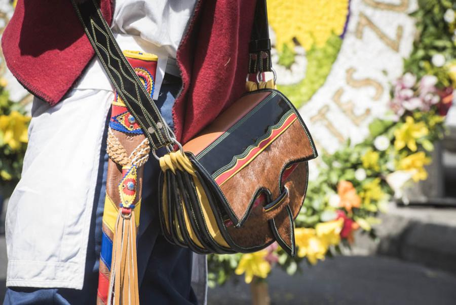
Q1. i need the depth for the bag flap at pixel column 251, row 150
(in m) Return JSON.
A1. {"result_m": 1.75}

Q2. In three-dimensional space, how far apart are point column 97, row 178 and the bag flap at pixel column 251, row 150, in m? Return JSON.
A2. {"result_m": 0.30}

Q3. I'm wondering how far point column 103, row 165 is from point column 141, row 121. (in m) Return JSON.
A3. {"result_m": 0.11}

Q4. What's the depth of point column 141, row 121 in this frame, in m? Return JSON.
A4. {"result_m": 1.68}

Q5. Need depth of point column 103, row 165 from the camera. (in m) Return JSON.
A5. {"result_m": 1.68}

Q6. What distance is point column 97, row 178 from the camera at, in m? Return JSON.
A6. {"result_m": 1.67}

